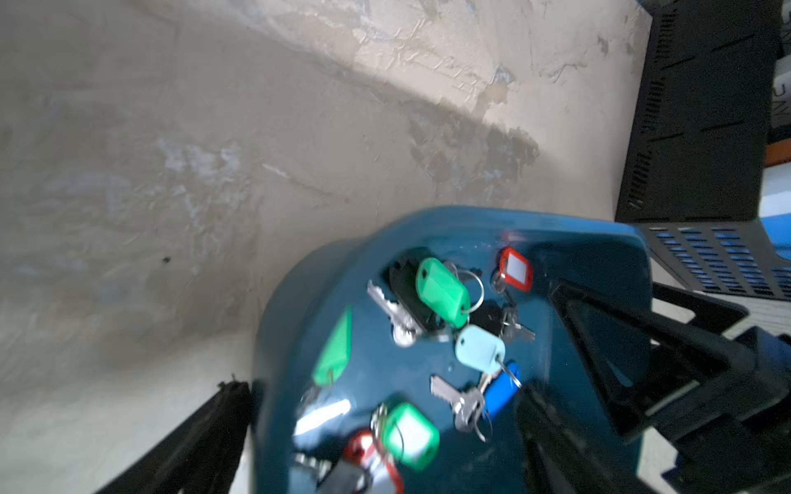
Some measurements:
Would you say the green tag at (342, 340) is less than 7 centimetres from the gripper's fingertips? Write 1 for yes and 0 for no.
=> 1
